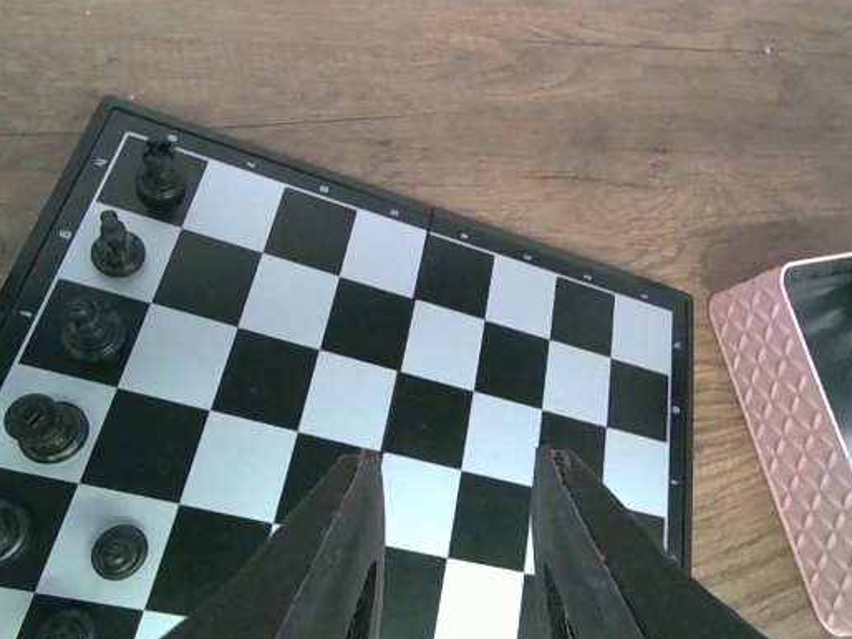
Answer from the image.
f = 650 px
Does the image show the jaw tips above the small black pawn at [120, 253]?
no
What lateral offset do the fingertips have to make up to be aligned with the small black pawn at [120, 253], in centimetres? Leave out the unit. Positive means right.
-11.4
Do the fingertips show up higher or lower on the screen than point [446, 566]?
higher
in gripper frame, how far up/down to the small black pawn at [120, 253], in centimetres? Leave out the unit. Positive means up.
-2.0
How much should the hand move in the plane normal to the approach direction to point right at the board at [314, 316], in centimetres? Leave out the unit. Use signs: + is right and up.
[-5.6, -5.7]
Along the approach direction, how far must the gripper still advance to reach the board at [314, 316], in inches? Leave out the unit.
5.9
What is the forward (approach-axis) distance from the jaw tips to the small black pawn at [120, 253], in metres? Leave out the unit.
0.127
